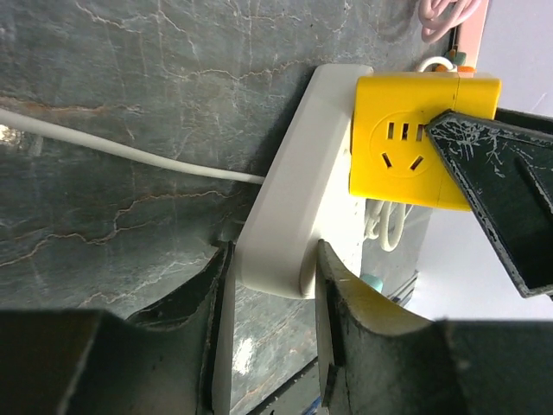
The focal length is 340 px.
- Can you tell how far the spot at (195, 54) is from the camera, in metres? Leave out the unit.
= 0.13
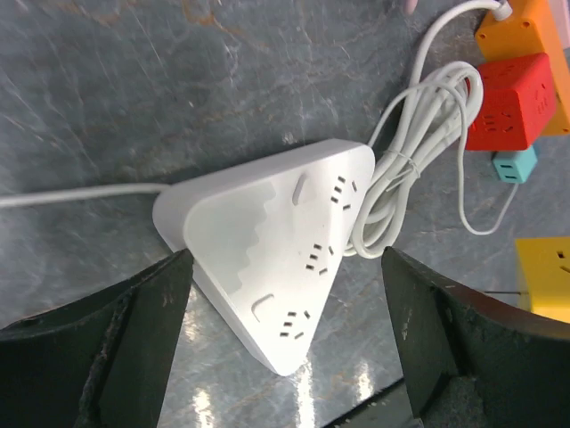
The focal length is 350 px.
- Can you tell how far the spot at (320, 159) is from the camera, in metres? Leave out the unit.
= 0.19
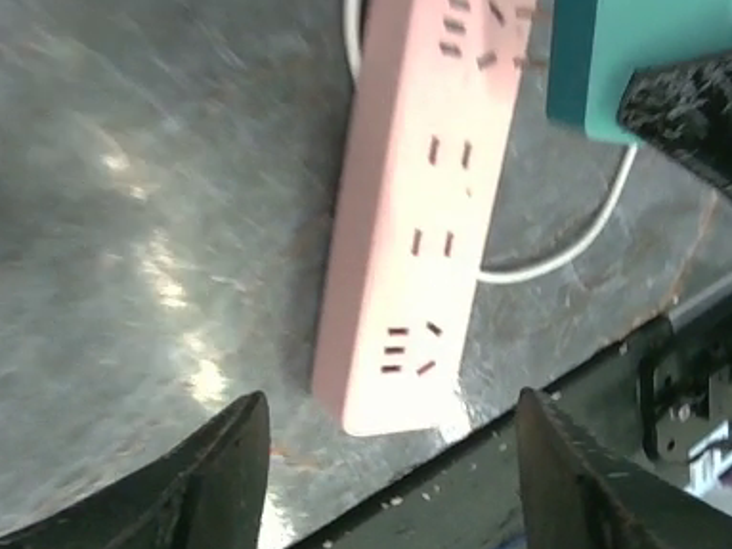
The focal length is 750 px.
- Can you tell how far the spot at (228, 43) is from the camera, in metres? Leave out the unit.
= 0.22
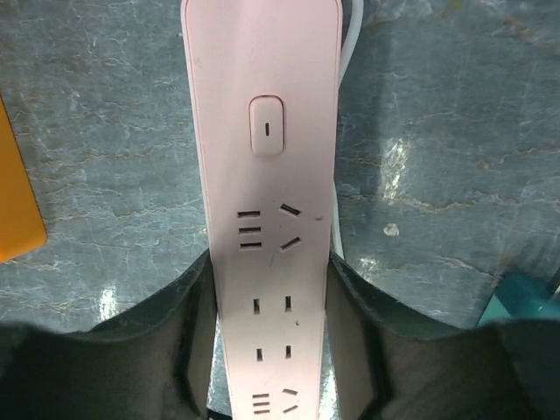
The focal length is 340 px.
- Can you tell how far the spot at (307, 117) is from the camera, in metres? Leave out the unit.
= 0.10
